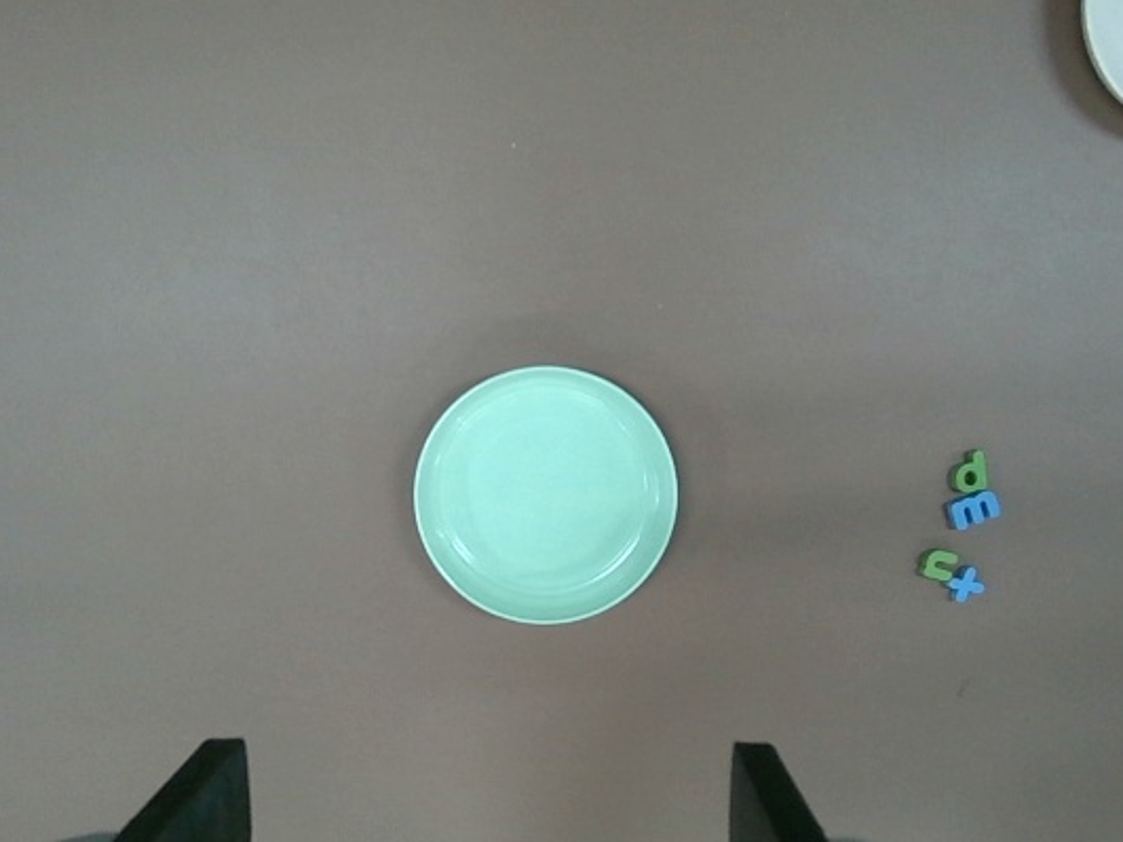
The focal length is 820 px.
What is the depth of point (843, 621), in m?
0.672
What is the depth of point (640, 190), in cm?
61.0
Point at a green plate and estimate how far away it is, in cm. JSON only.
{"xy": [545, 496], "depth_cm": 64.4}
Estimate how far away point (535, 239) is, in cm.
61.5
